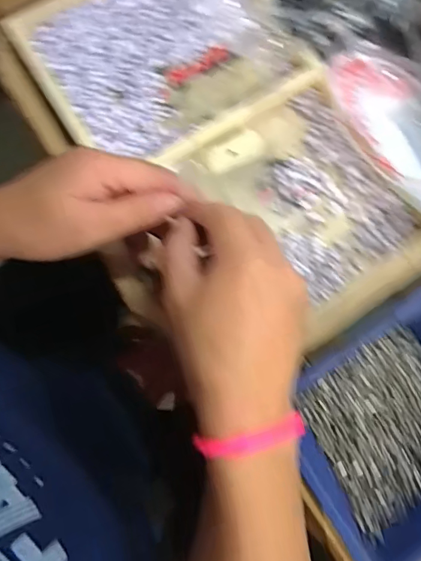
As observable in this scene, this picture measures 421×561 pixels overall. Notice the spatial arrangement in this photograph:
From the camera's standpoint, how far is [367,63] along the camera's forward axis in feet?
1.115

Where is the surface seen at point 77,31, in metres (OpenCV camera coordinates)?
(-0.106, -0.200, 0.363)

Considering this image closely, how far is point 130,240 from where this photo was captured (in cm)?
34.0

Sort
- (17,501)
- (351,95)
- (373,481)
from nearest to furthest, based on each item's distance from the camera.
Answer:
(17,501) → (373,481) → (351,95)

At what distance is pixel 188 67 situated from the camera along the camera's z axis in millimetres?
373

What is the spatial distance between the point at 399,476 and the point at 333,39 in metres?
0.322

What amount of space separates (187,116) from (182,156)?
3.8cm

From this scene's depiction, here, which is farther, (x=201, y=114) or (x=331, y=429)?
(x=201, y=114)

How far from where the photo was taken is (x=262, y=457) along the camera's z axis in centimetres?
25.8

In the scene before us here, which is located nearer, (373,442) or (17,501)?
(17,501)

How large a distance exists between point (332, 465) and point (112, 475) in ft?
0.663

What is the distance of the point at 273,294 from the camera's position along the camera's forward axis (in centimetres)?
23.1

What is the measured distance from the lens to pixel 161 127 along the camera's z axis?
1.195 ft

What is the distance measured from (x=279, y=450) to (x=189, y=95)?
0.273 m

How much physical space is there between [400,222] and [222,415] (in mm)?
214

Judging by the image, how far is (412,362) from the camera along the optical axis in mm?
329

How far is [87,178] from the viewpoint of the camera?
0.844 feet

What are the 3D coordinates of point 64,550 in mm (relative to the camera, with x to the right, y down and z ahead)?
(-65, 119, 224)

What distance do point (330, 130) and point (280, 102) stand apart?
0.155ft

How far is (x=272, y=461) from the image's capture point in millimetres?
259

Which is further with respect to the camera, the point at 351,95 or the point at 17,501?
the point at 351,95

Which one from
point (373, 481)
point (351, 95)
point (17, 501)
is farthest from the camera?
point (351, 95)

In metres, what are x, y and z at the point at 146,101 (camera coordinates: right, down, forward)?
(-0.051, -0.145, 0.367)
